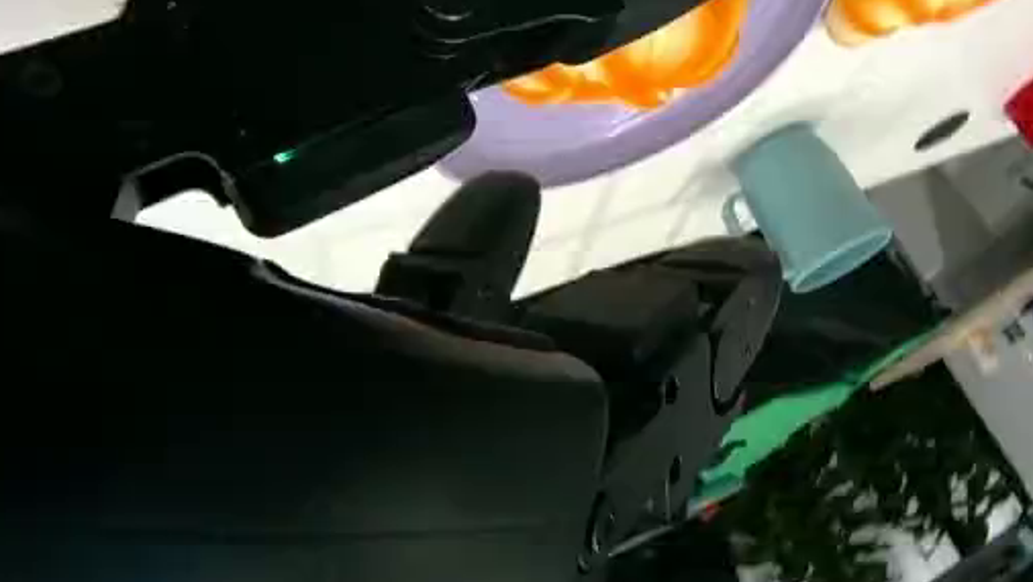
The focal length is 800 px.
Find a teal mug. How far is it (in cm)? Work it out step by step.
Location: (813, 215)
Endpoints: (749, 149), (844, 274)
Size in the image = sqrt((844 - 749)**2 + (274 - 149)**2) = 157 px
Real size ~ 11.3 cm
Depth = focal length * real size / size in the image = 800 * 11.3 / 157 = 57.6 cm
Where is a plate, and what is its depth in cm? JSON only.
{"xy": [558, 143], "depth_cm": 39.8}
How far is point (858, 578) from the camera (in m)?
4.01
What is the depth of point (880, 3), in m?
0.39
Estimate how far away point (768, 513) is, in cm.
401.2
